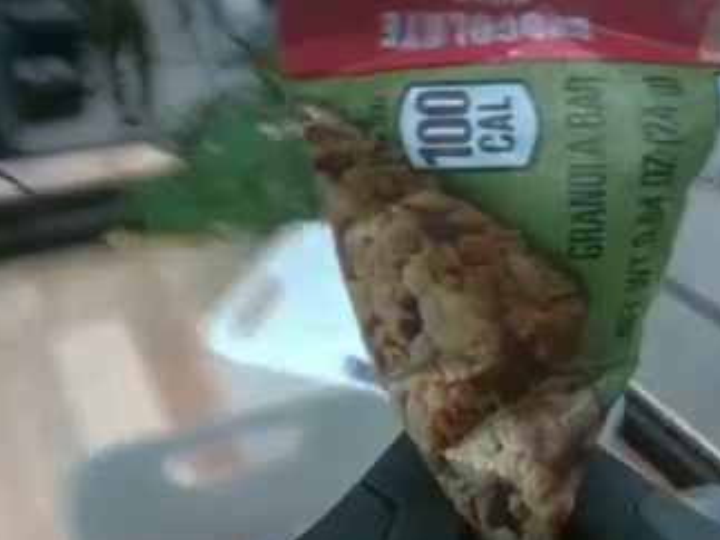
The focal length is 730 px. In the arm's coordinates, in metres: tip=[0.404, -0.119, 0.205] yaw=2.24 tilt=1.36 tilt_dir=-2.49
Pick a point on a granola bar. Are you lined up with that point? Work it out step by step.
Granola bar: pixel (504, 315)
Spot straight below the gripper: (483, 419)
Offset right in the picture ≈ -0.004 m
Offset up in the picture ≈ -0.020 m, ignoring height (the point only appears above the landing spot because of the viewpoint)
Picture right, in the arm's axes = (cos(yaw), sin(yaw)) = (cos(2.24), sin(2.24)) = (-0.620, 0.784)
Picture up, in the arm's axes = (-sin(yaw), cos(yaw)) = (-0.784, -0.620)
Move = offset right · picture right + offset up · picture up = -0.004 · (-0.620, 0.784) + (-0.020) · (-0.784, -0.620) = (0.018, 0.009) m
Goal = tip + move = (0.404, -0.119) + (0.018, 0.009) = (0.422, -0.110) m
Distance to move = √(0.018² + 0.009²) = 0.02012 m
Lined up (within 0.02 m)? 0.02012 ≥ 0.02, so no
